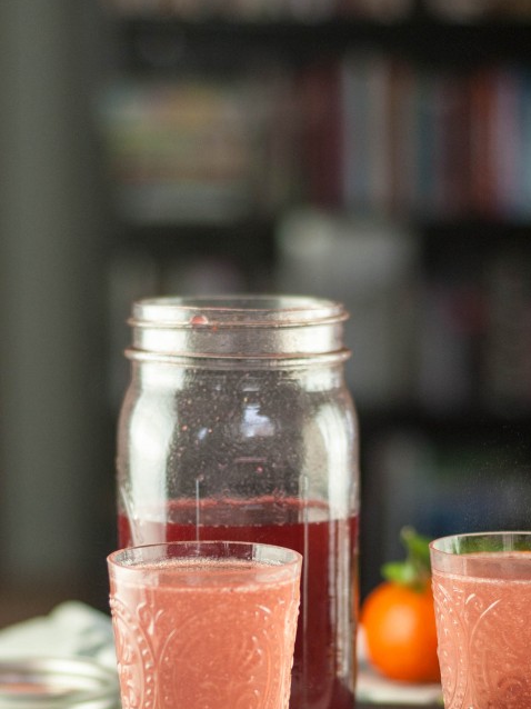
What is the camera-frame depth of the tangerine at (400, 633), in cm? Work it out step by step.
Edges: (398, 583), (398, 682)
True size parallel to the image plane ≈ 4.7 cm
Size in pixels = 682 − 583 = 99 px
Focal length ≈ 2660 px
Distance from the camera = focal length × true size ÷ size in pixels = 2660 × 4.7 ÷ 99 = 126.3 cm
